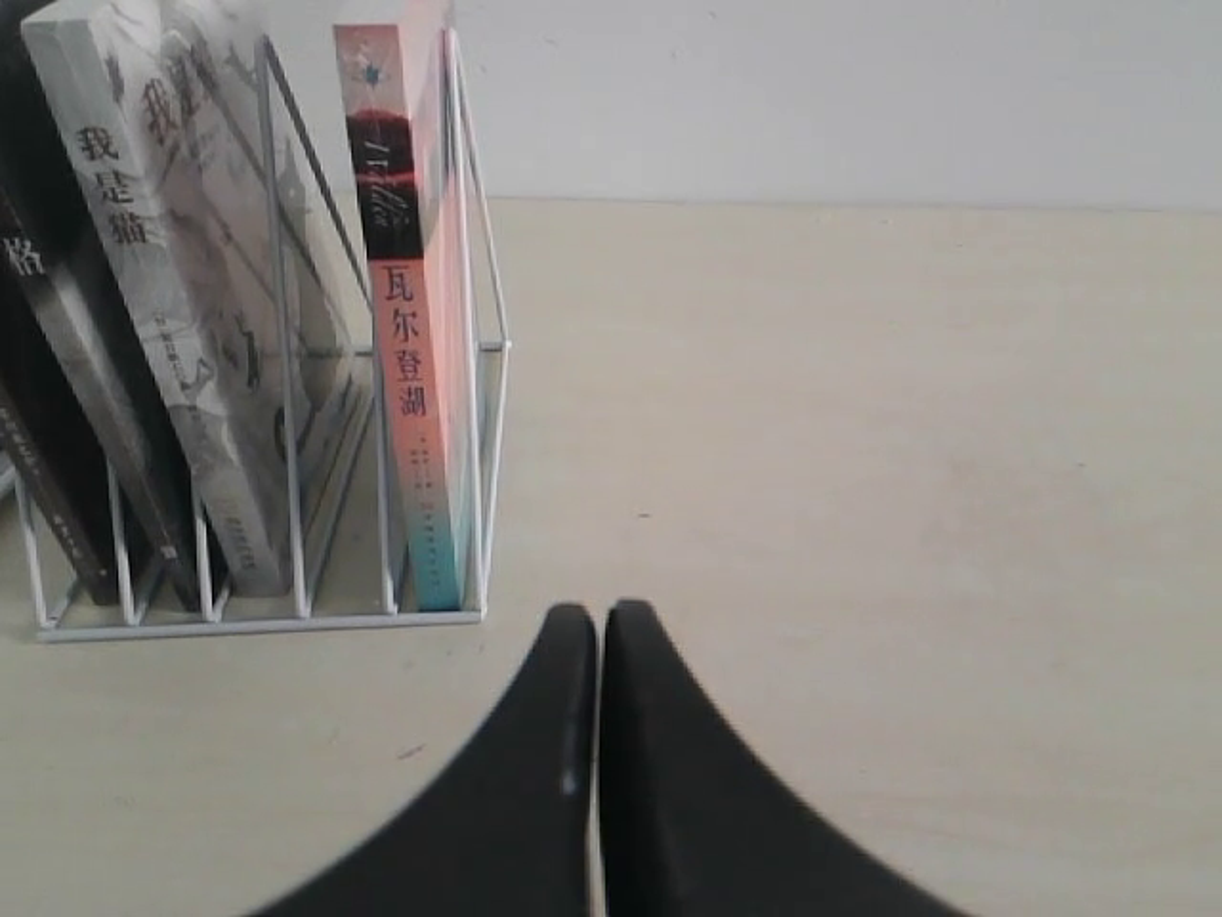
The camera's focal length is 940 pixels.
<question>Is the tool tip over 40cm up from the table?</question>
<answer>Nope</answer>
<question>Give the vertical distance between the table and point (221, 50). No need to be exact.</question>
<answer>18cm</answer>
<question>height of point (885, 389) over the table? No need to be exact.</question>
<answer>0cm</answer>
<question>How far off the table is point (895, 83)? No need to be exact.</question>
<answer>8cm</answer>
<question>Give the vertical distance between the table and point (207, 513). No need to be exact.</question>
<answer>4cm</answer>
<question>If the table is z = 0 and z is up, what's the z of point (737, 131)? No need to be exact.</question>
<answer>5cm</answer>
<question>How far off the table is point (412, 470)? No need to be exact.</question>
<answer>7cm</answer>
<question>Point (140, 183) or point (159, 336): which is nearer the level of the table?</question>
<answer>Point (159, 336)</answer>
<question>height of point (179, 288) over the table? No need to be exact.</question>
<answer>13cm</answer>
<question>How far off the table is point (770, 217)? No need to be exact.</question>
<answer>0cm</answer>
